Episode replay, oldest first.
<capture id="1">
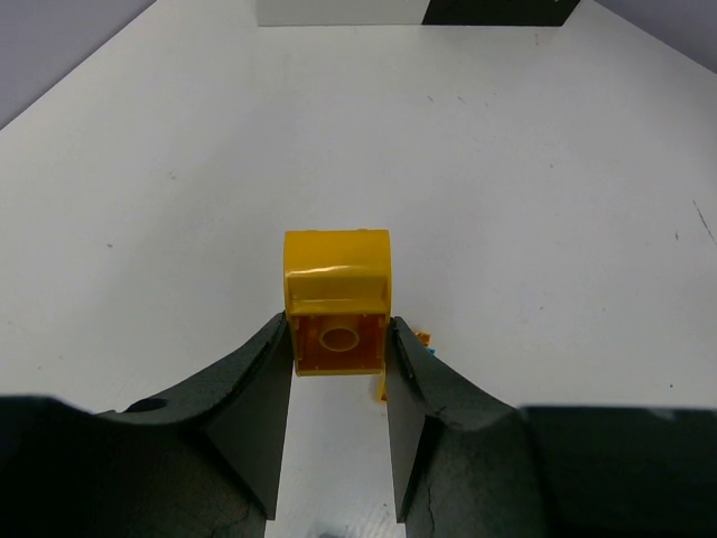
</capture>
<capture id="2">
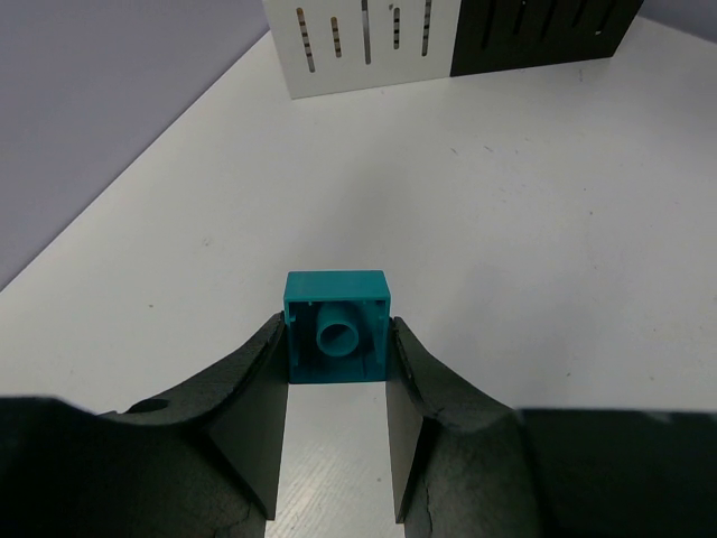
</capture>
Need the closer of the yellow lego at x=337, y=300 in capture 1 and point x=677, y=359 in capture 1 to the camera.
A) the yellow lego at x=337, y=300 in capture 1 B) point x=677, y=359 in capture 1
A)
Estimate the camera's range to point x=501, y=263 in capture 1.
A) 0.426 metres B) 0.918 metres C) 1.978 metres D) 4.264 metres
A)
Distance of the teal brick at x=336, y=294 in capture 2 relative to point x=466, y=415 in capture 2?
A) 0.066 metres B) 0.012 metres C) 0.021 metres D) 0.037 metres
A)
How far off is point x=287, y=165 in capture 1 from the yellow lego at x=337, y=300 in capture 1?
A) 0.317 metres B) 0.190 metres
A)
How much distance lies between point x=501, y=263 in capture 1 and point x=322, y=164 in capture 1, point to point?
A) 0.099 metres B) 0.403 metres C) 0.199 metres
C)
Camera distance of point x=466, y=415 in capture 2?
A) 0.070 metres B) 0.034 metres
A)
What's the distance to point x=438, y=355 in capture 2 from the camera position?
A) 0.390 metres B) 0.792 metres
A)
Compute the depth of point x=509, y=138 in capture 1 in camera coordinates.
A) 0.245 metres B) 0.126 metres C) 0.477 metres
C)
